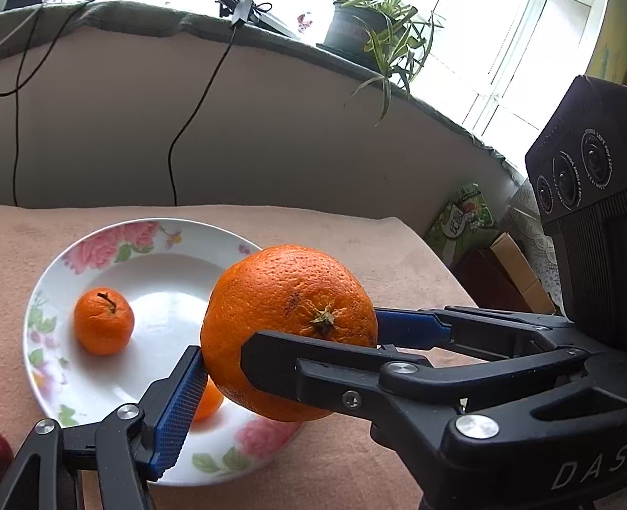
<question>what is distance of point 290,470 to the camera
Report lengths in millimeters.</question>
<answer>138 mm</answer>
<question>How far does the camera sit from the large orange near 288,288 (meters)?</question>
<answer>0.102 m</answer>
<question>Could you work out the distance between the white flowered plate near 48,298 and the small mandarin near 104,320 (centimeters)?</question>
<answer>4.3 cm</answer>
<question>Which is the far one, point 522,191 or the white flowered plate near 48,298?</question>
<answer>Point 522,191</answer>
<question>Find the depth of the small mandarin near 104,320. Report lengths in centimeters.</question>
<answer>12.8 cm</answer>
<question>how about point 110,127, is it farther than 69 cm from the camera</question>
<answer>No</answer>
